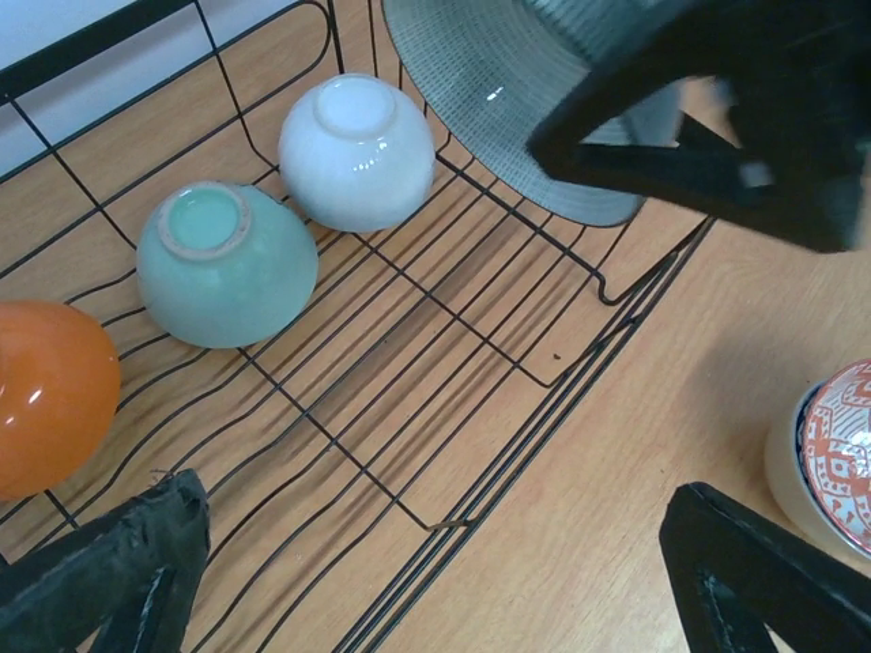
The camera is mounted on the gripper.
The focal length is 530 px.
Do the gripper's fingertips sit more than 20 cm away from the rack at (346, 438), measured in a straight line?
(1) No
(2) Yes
(2)
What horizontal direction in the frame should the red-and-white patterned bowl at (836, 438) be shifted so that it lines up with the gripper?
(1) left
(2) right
(1)
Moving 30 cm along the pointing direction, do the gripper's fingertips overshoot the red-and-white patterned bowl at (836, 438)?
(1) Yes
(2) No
(1)
